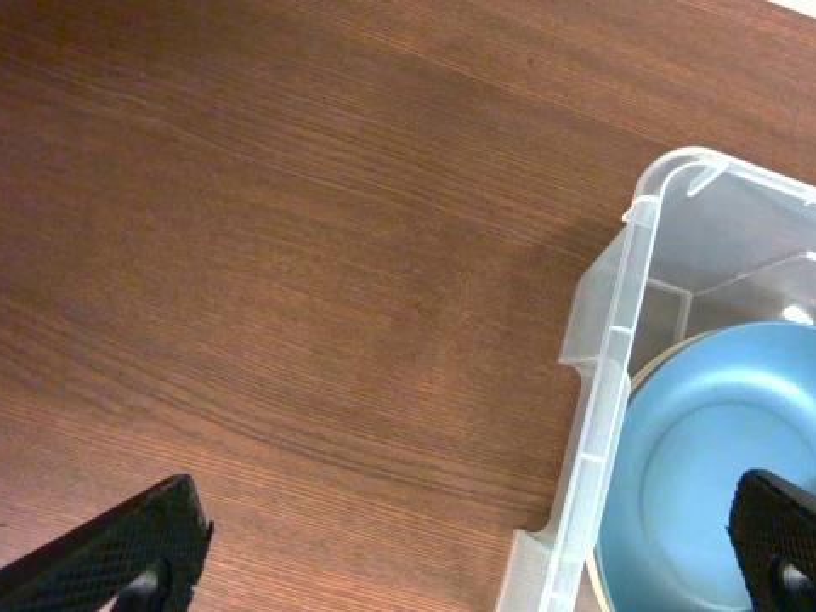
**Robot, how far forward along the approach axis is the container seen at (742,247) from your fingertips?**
Around 8.0 in forward.

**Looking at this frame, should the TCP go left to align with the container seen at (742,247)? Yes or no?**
No

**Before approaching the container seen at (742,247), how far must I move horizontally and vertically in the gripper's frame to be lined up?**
The gripper should go 5.5 in right and 1.1 in down.

